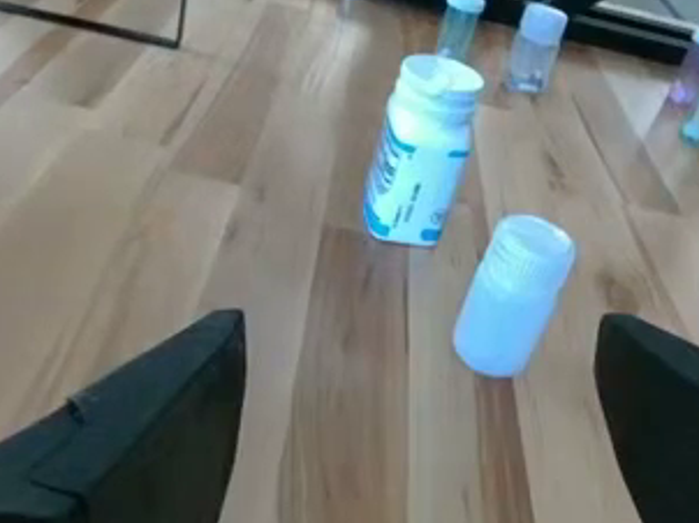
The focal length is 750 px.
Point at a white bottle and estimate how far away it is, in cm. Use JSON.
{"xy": [422, 153], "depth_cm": 34.5}
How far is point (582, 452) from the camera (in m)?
0.286
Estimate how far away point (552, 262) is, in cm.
28.1
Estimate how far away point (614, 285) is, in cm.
38.6
